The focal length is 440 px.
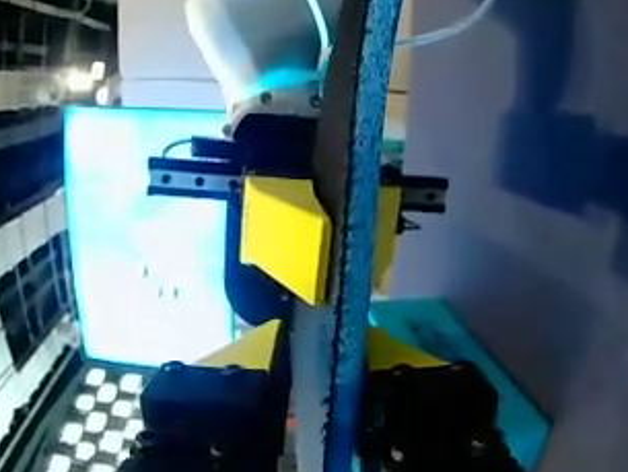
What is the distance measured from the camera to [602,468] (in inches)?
11.76

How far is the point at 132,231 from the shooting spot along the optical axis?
1.503 m

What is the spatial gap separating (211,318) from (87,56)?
609.9cm

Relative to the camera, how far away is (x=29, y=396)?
5087 millimetres

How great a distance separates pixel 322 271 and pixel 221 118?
1426 mm

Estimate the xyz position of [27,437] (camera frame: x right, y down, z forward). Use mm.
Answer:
(-3882, 3012, 4626)

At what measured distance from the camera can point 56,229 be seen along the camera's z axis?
19.333 ft

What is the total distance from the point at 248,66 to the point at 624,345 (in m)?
0.399

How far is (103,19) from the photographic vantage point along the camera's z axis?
18.768 feet

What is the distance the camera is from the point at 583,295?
0.366 meters

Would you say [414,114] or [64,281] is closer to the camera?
[414,114]

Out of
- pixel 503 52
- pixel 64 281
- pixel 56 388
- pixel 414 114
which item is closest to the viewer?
pixel 503 52

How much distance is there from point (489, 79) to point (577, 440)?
18.82 inches

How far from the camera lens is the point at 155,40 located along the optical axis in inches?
74.20

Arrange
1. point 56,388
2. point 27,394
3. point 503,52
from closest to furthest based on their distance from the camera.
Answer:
point 503,52
point 27,394
point 56,388

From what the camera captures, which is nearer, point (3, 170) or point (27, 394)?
point (3, 170)

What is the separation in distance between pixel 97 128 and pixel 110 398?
19.649 ft

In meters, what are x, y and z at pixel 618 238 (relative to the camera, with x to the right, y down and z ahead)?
(0.267, 0.014, 0.318)

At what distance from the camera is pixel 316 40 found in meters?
0.320

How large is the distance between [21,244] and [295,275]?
639.1 centimetres

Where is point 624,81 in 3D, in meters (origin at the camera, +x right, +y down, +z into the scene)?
(0.274, -0.122, 0.292)

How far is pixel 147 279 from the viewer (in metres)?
1.559

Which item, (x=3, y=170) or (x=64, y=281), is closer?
(x=3, y=170)
